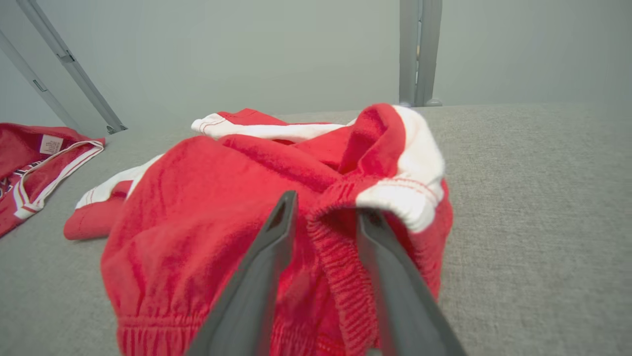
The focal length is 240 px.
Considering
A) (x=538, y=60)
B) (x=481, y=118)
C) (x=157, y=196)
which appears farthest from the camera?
(x=538, y=60)

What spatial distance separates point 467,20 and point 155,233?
0.581 meters

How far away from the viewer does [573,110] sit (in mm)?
226

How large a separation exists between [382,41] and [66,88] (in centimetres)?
98.1

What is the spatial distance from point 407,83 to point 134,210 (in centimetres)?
55.5

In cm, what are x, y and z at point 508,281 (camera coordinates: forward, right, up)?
(11.9, 9.6, -5.2)

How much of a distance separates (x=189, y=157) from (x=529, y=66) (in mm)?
616

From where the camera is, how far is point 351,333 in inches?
4.02

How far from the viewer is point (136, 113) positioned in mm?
819

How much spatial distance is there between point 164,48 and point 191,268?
734 millimetres

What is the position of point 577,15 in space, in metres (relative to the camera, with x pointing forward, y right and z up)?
(0.389, 0.453, 0.279)

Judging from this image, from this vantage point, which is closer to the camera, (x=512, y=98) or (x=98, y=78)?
(x=512, y=98)

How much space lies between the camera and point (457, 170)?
18.4 cm

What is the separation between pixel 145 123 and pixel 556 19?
1099mm

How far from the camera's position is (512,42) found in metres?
0.444

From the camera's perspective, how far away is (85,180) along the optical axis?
0.301 m

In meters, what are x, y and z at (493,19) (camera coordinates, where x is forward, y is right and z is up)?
(0.430, 0.323, 0.287)

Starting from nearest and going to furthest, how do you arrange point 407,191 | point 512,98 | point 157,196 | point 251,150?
point 407,191 → point 157,196 → point 251,150 → point 512,98

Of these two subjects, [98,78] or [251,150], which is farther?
[98,78]

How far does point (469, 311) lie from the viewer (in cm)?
11.3

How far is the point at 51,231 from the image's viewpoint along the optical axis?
23.3cm

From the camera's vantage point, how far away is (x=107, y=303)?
0.509 feet
